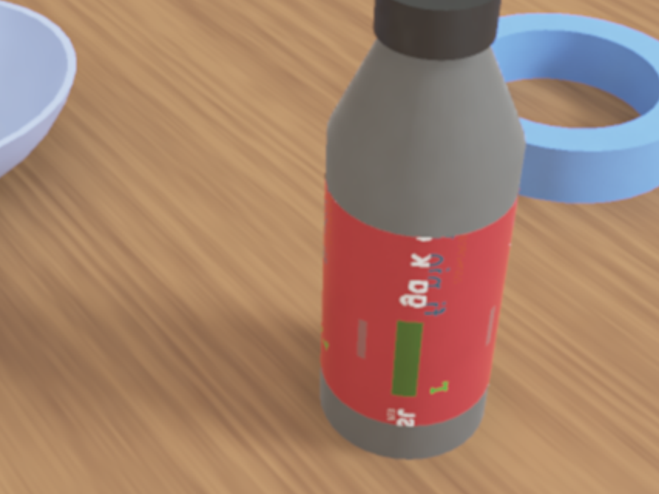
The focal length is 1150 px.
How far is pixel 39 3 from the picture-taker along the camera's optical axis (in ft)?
1.816

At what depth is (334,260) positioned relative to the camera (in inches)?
12.19

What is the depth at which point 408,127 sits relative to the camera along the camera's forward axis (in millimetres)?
274

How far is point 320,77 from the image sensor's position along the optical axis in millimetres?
505

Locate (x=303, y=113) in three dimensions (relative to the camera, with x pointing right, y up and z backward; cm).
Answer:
(-1.1, 5.6, -48.3)

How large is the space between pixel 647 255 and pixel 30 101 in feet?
0.813

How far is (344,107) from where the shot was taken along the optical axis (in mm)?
289

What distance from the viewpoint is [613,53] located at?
48.8cm

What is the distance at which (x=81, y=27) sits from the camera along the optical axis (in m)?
0.537

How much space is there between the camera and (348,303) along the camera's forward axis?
0.312 meters

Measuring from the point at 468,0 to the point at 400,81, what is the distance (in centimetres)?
2.5

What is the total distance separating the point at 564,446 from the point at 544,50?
0.211 meters

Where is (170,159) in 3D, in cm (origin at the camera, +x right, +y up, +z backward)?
(-6.4, 3.5, -45.5)

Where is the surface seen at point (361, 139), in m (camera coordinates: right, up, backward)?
(0.008, 0.026, -0.281)

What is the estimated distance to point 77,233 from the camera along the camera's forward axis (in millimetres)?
418
